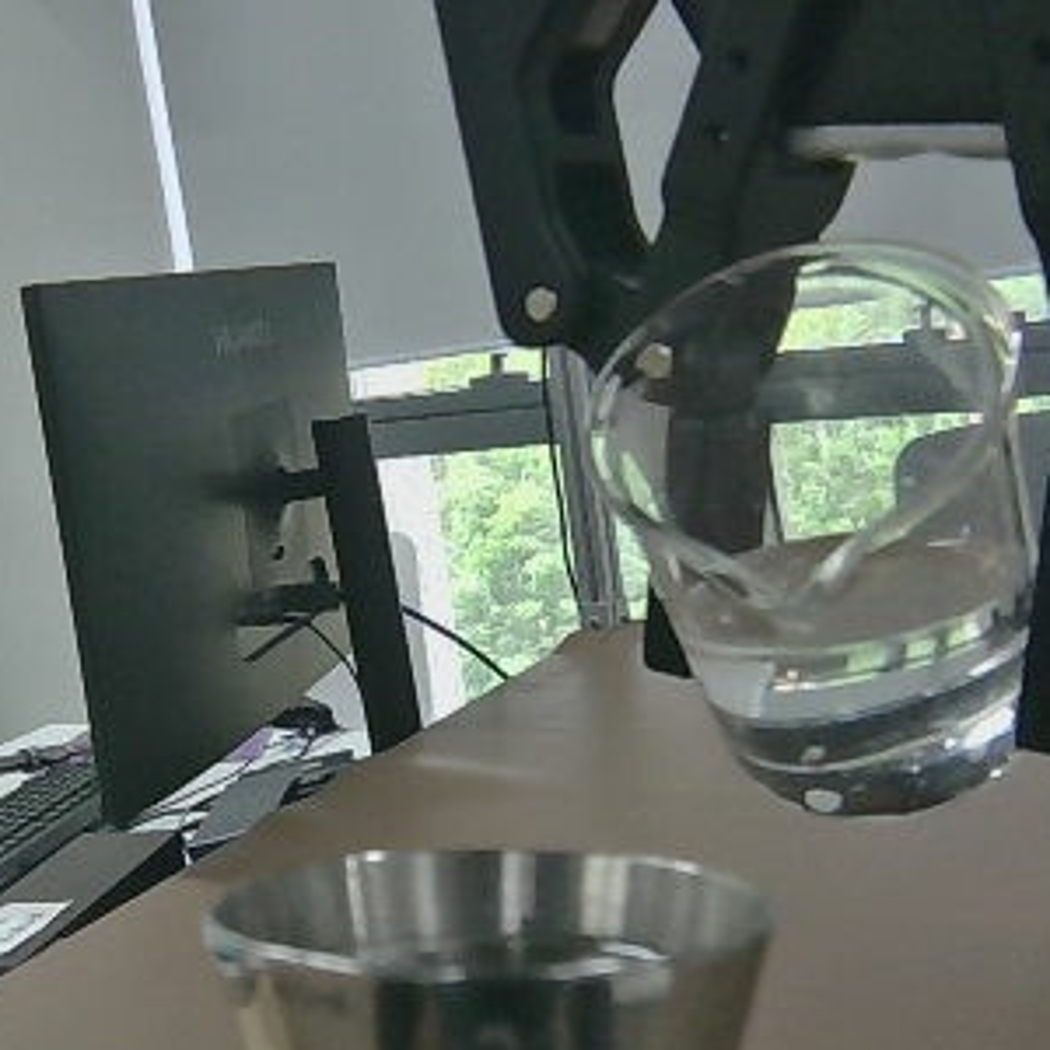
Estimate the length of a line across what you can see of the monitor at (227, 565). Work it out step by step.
Actual span ≈ 31.3 cm
Endpoints: (176, 275), (256, 730)
Span in the image = √((256 - 176)² + (730 - 275)²) = 462 px
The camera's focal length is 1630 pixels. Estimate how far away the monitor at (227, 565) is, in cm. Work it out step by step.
Distance from the camera = focal length × actual span / span in the image = 1630 × 31.3 / 462 = 110.4 cm
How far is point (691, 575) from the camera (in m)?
0.195
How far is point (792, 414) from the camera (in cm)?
18.7
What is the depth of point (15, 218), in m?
2.651
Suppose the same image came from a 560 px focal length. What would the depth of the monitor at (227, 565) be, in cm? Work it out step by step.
Distance from the camera = focal length × actual span / span in the image = 560 × 31.3 / 462 = 37.9 cm
